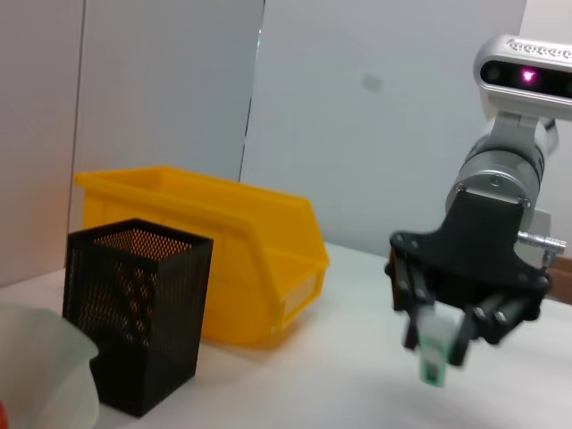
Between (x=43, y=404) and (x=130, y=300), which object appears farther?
(x=130, y=300)

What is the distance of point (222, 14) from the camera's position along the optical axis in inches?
31.16

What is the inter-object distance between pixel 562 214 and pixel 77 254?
2525 millimetres

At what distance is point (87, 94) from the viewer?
0.578 metres

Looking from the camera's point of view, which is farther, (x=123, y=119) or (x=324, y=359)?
(x=123, y=119)

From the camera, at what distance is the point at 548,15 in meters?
2.286

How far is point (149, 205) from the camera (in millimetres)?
479

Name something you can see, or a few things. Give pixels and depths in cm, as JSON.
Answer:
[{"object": "pen holder", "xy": [135, 313], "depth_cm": 35.1}]

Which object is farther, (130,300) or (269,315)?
(269,315)

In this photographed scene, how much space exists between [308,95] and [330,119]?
54mm

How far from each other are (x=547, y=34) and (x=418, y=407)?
7.557ft

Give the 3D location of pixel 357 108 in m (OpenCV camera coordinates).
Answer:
(0.128, -0.179, 0.897)

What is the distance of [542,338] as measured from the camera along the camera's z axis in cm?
62.7

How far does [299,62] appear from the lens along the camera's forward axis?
907mm

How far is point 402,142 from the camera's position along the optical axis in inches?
34.97

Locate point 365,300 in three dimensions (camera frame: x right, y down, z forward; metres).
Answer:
(0.102, 0.101, 0.656)

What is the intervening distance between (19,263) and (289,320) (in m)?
0.279

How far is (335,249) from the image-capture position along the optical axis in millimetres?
870
